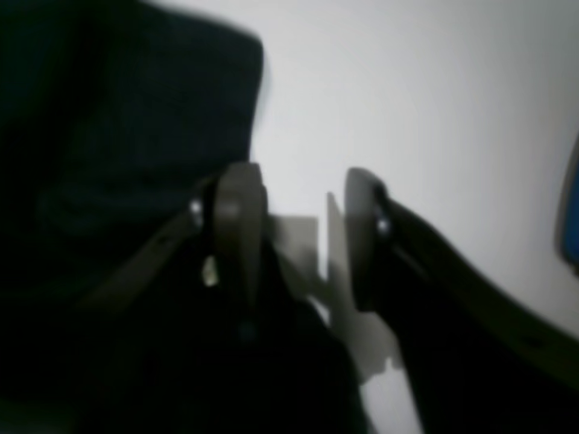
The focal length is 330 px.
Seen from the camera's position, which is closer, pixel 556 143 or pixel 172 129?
pixel 172 129

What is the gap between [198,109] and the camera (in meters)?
0.148

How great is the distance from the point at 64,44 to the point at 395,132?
0.157m

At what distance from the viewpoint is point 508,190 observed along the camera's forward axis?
0.688ft

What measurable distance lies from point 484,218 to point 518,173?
0.137 ft

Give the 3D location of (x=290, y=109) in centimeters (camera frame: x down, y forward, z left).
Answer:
(-5.3, 16.4, -0.1)

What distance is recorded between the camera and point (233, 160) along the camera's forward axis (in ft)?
0.497

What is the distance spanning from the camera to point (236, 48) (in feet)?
0.496

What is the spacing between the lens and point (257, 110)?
0.158m

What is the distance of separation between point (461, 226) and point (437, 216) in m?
0.019

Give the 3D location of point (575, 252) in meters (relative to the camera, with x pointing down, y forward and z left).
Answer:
(0.023, 0.213, -0.190)

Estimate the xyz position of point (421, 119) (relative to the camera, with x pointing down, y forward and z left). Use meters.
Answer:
(-0.056, 0.188, -0.076)

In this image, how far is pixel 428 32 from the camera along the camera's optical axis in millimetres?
189

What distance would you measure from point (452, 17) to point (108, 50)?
188 millimetres

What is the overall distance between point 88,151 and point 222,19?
0.274ft

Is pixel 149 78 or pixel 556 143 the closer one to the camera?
pixel 149 78

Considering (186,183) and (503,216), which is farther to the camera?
(503,216)

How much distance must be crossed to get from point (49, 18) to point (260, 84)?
0.086 m

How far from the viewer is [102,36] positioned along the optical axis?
13.6 centimetres

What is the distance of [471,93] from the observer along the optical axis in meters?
0.200

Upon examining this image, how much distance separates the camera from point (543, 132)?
0.219 meters
